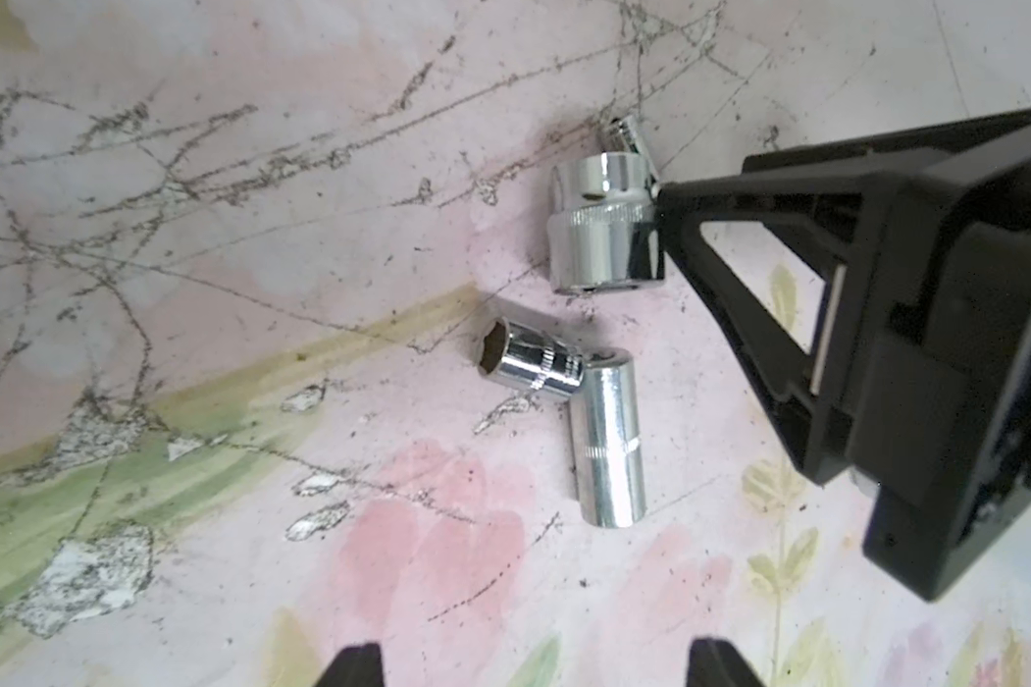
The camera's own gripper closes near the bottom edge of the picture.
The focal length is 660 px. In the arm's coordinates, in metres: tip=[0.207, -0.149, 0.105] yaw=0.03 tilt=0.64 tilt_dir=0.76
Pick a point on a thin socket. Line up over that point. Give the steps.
Thin socket: pixel (602, 414)
Where the gripper would land: (369, 495)
Offset right in the image ≈ 0.062 m
Offset up in the image ≈ 0.017 m
Image right, in the arm's axes = (cos(yaw), sin(yaw)) = (cos(0.03), sin(0.03)) = (1.000, 0.030)
Image up, in the arm's axes = (-sin(yaw), cos(yaw)) = (-0.030, 1.000)
Move = offset right * image right + offset up * image up = 0.062 * (1.000, 0.030) + 0.017 * (-0.030, 1.000) = (0.061, 0.019) m
Goal = tip + move = (0.207, -0.149) + (0.061, 0.019) = (0.268, -0.130) m
Distance to move = sqrt(0.061^2 + 0.019^2) = 0.064 m
Lined up already (within 0.02 m)? 0.064 >= 0.02, so no
